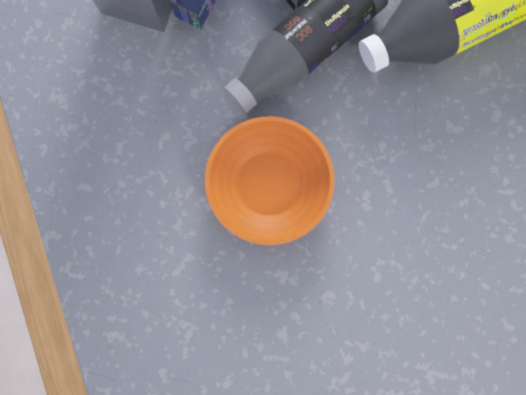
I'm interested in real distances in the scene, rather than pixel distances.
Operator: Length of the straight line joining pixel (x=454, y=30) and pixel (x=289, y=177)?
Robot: 18.8 cm
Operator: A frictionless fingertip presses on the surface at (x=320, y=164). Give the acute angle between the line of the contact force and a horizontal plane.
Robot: 39 degrees
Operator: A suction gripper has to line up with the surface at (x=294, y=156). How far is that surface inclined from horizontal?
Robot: 34 degrees
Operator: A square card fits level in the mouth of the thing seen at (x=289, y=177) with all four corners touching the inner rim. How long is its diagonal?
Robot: 10.5 cm
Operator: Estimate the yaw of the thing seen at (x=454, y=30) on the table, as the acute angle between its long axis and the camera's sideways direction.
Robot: 27 degrees
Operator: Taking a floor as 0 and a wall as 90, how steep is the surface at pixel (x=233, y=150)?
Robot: 42 degrees
